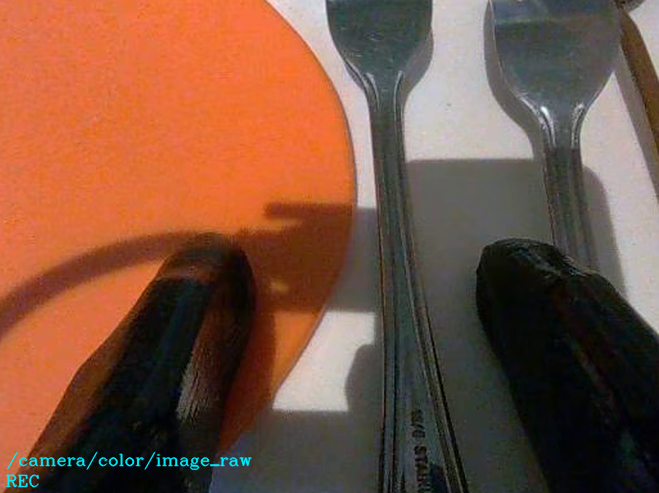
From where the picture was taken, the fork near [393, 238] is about 4.1 inches away.
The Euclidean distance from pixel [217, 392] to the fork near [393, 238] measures 1.7 inches.
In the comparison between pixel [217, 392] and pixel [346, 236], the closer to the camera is pixel [217, 392].
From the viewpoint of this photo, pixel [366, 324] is 4.0 inches away.
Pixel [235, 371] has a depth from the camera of 3.7 inches.
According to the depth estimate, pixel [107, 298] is 4.1 inches from the camera.
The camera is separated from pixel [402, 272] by 3.9 inches.
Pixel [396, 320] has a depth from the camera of 3.8 inches.
